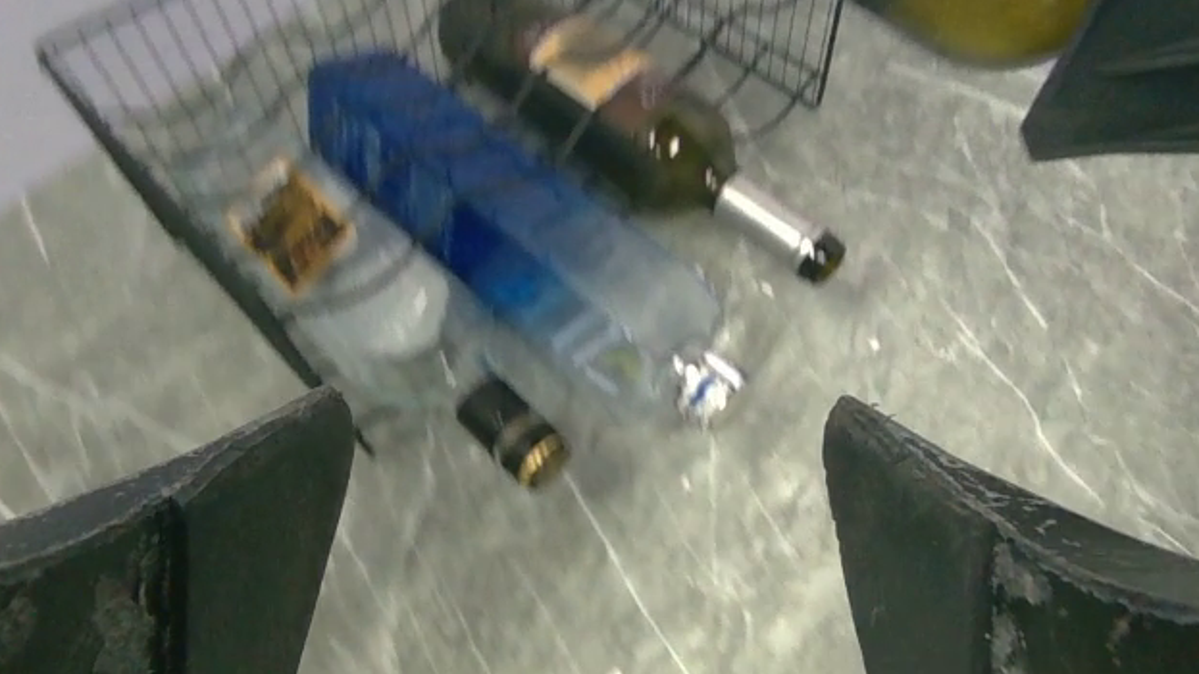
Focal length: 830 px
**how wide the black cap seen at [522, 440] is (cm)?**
About 2.7 centimeters.

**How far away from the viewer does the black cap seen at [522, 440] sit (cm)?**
35.8 centimeters, roughly.

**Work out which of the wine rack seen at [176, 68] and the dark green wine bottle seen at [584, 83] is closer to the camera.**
The dark green wine bottle is closest.

